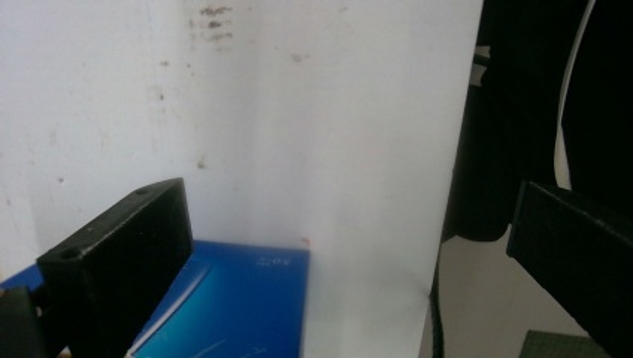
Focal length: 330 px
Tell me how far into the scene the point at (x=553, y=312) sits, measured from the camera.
109.8 cm

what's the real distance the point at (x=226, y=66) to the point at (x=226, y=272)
19.5 cm

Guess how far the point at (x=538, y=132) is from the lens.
40.4 cm

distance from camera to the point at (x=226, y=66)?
30.5 cm

